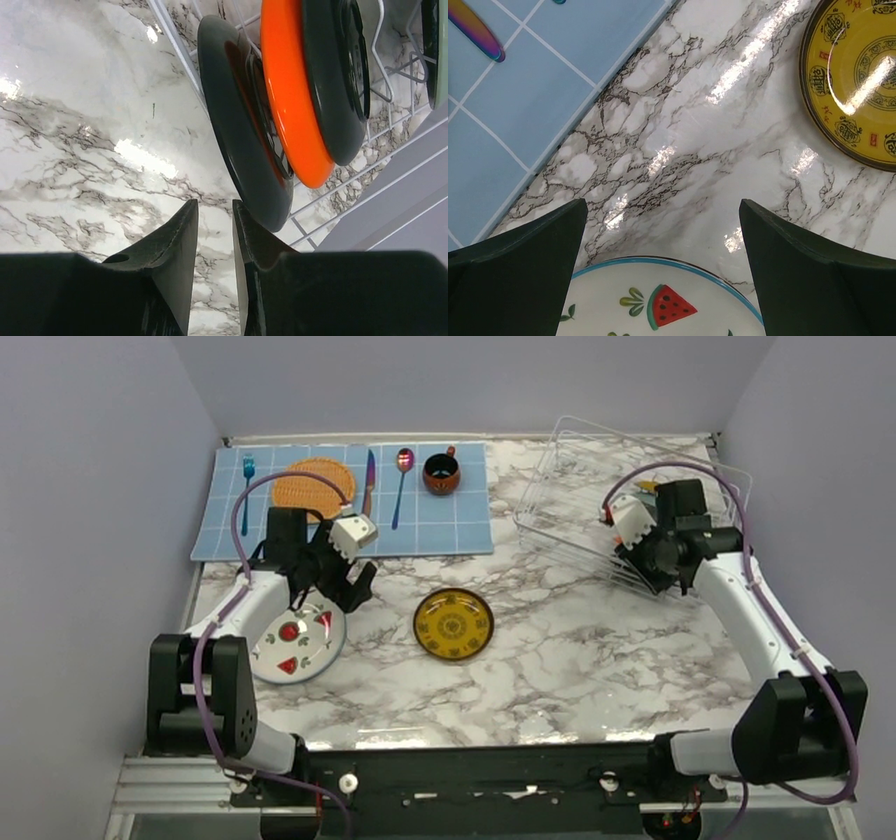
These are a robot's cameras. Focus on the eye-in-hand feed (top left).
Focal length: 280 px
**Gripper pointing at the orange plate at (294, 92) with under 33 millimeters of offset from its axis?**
no

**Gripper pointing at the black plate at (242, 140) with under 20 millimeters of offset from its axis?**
no

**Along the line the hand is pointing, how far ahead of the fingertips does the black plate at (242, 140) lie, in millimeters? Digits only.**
16

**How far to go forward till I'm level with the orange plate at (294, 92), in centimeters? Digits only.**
5

